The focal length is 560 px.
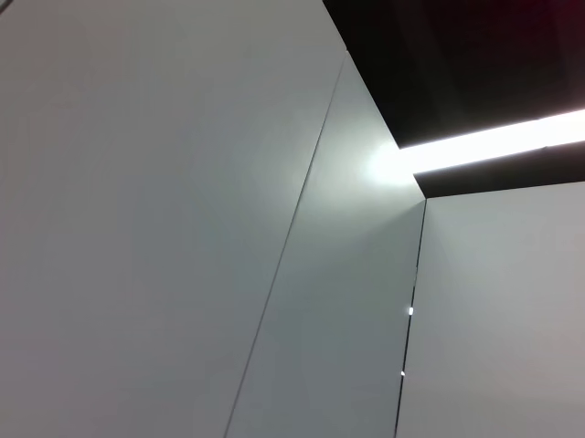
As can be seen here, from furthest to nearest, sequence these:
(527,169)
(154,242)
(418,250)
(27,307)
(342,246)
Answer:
(527,169) → (418,250) → (342,246) → (154,242) → (27,307)

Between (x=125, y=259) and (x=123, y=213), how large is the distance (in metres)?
0.040

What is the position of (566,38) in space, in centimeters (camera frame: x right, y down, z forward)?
(97.2, -63.7, 195.4)

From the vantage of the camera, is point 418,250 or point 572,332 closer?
point 572,332

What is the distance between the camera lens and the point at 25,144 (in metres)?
0.410

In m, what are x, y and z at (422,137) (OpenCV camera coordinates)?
(0.651, -0.404, 2.672)

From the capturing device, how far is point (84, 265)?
17.48 inches

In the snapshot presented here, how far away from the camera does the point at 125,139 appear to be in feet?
1.633

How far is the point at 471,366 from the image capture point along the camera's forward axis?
94.6cm

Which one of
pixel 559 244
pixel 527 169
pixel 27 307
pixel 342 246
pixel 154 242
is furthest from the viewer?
pixel 527 169

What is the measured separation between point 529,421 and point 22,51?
0.822 metres

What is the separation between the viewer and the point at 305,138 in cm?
78.5

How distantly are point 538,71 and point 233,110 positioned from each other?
6.044 feet

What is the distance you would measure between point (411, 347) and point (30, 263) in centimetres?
77.6

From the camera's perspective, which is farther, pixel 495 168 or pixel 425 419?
pixel 495 168

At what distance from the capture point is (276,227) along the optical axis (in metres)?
0.693

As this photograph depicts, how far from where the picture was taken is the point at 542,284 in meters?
0.968

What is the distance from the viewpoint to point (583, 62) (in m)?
2.026

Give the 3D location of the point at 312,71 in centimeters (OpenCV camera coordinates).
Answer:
(3.8, -22.2, 82.5)

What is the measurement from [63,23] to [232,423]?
410 millimetres

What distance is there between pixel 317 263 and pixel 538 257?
0.467m

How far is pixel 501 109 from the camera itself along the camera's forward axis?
2.359 metres

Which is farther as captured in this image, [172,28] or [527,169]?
[527,169]
